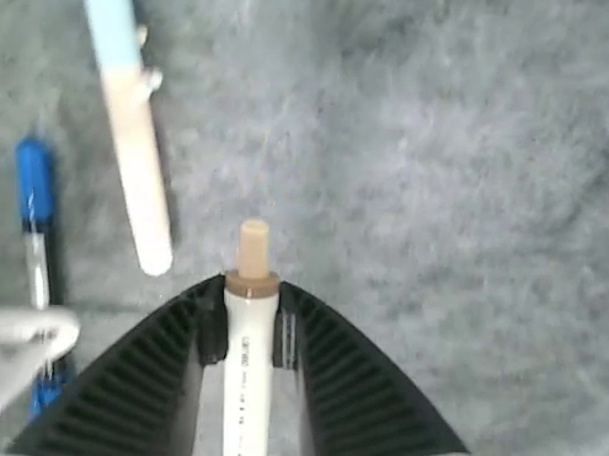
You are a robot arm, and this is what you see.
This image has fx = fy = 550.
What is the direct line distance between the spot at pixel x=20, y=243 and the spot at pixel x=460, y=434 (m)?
0.191

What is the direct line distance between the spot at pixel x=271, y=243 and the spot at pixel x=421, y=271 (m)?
0.055

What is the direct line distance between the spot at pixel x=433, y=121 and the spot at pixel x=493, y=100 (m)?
0.019

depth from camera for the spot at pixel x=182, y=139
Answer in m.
0.177

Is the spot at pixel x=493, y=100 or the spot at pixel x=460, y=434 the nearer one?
spot at pixel x=493, y=100

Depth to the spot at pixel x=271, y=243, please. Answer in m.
0.196

